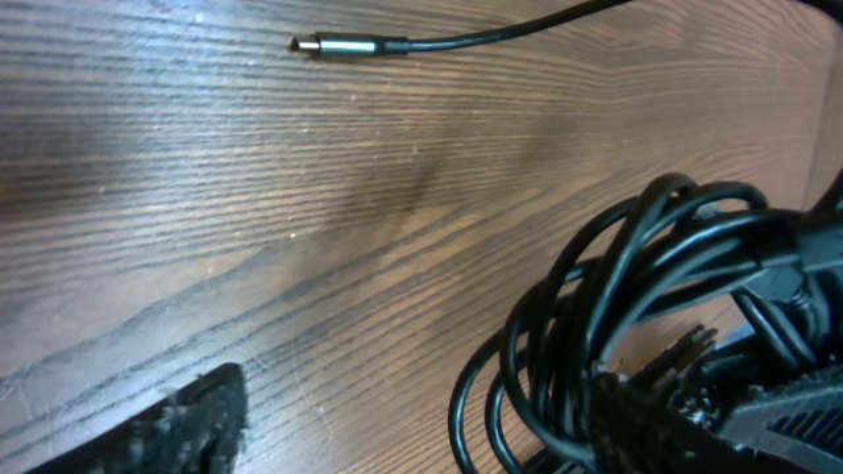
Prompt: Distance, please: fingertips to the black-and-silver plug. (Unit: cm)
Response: 13.2 cm

